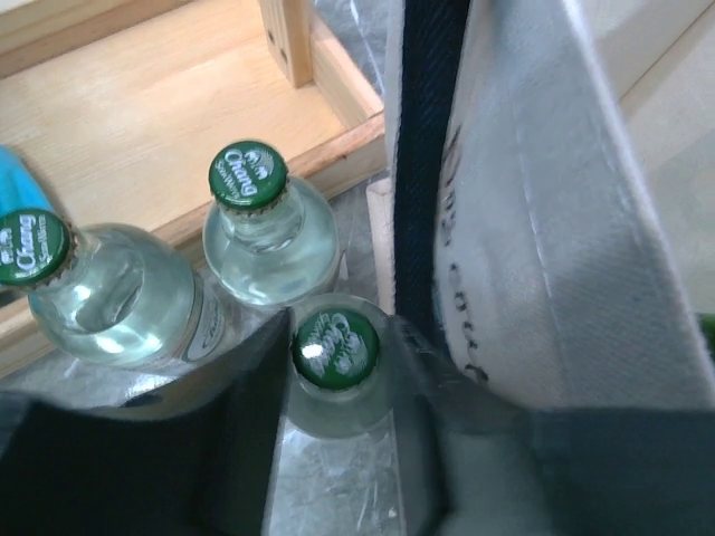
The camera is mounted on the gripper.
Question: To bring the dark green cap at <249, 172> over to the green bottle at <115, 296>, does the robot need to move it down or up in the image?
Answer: down

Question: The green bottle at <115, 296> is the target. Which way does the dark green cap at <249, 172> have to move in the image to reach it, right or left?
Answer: left

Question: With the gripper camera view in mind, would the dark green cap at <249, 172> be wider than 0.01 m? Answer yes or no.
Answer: yes

